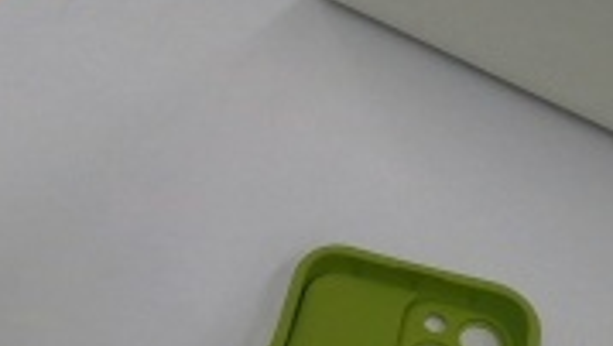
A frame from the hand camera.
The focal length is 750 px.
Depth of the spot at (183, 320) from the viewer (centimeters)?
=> Depth: 23.4 centimeters.
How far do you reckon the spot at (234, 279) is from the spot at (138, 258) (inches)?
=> About 1.3 inches, straight-line.
